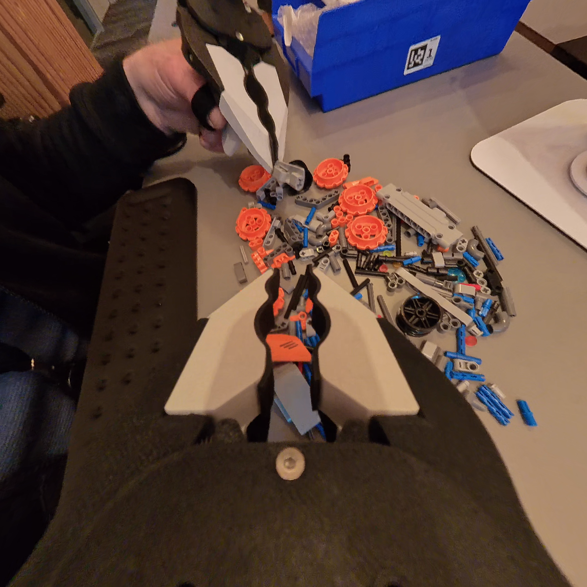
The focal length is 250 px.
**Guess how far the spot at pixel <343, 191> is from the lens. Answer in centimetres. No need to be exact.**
Approximately 28 cm.

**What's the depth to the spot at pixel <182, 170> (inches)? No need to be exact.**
Looks like 14 in.

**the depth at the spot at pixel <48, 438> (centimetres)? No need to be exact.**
19 cm from the camera.

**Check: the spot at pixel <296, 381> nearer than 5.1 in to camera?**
No

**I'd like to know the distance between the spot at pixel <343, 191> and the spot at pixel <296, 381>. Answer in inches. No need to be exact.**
Around 9 in, point to point.

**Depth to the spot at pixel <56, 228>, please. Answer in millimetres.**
Roughly 248 mm from the viewpoint.

